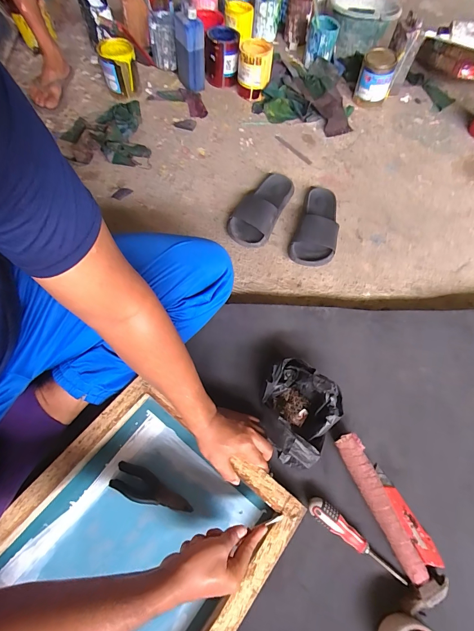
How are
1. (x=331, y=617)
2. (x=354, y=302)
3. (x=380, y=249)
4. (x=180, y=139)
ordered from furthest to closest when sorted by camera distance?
(x=180, y=139)
(x=380, y=249)
(x=354, y=302)
(x=331, y=617)

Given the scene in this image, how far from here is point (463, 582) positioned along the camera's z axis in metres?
0.51

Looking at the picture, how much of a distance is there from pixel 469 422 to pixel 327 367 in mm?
289

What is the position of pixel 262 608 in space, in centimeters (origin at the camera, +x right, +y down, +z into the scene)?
(3.9, 45.5, 49.4)

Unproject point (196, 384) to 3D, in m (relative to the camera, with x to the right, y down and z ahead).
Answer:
(-0.065, 0.111, 0.507)

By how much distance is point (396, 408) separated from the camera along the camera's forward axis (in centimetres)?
64.4

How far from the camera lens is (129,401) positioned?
583 millimetres

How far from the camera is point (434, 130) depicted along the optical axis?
1103 mm

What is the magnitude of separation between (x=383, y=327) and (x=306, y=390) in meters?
0.25

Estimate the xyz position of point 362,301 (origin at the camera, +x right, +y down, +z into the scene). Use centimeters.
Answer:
(31.2, -3.4, 79.3)

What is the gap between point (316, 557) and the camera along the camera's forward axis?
1.719 feet

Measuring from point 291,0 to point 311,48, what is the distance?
195mm

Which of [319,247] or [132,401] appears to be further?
[319,247]

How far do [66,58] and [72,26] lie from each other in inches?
5.91

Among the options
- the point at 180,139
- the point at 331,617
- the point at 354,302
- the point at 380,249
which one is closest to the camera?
the point at 331,617

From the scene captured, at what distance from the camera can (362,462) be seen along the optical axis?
1.843 ft

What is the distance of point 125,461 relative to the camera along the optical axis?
1.853 feet

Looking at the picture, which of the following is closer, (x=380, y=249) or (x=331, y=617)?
(x=331, y=617)

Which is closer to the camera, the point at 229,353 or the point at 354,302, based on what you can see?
the point at 229,353

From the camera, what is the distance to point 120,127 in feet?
2.89

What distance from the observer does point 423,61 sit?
1.18 m

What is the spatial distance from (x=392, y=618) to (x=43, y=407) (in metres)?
0.64

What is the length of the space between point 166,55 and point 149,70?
7.2cm
